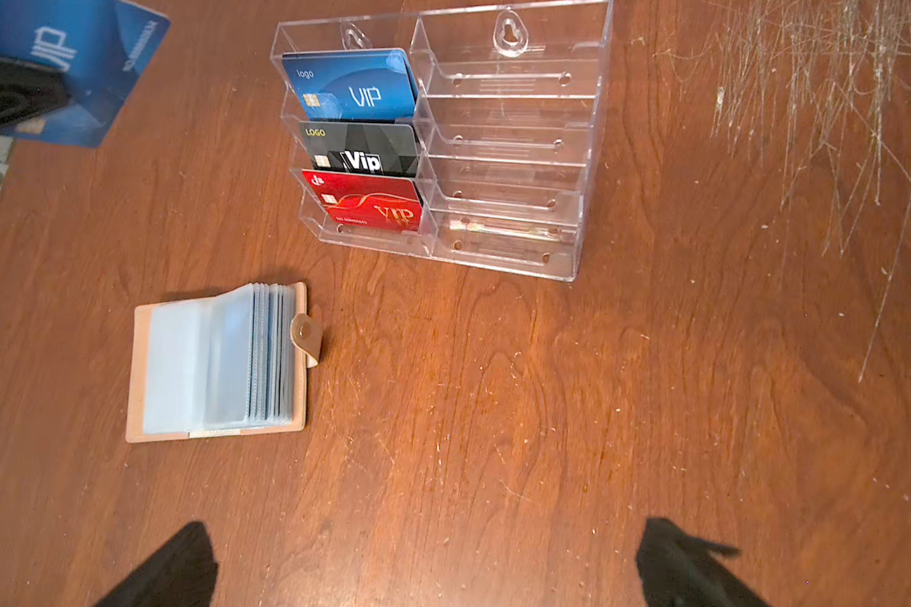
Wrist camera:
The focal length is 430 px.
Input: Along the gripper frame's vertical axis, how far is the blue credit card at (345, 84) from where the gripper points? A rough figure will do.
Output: up by 8 cm
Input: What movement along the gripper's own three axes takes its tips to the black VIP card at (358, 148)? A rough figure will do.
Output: left by 5 cm, up by 4 cm, forward by 23 cm
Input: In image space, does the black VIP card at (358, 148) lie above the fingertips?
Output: yes
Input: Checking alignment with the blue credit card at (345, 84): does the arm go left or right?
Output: left
